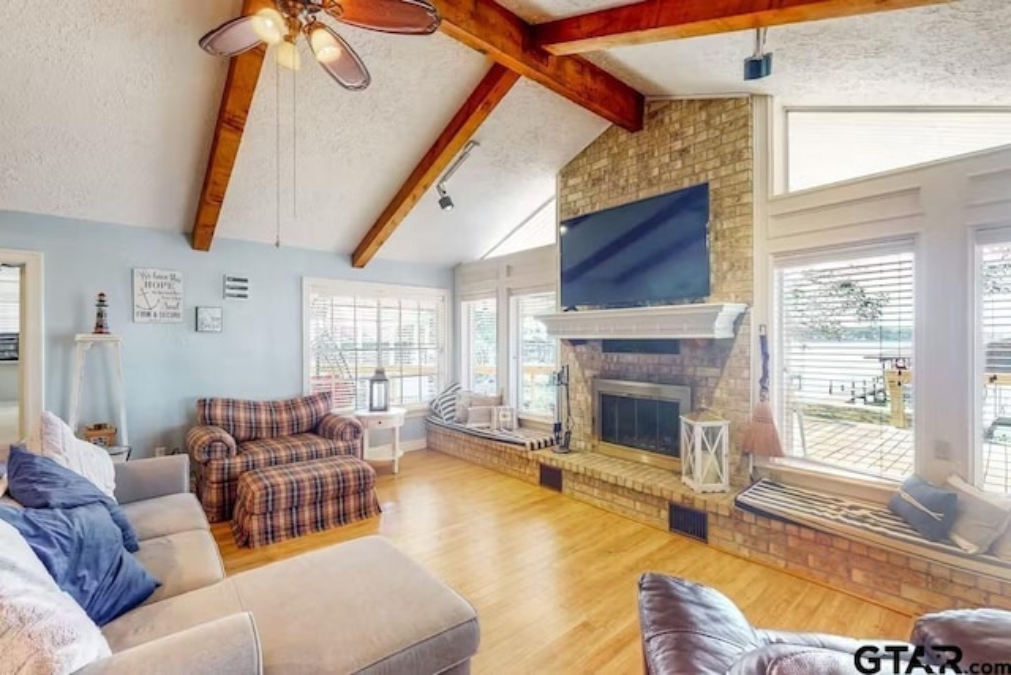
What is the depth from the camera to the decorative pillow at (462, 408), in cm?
543.2
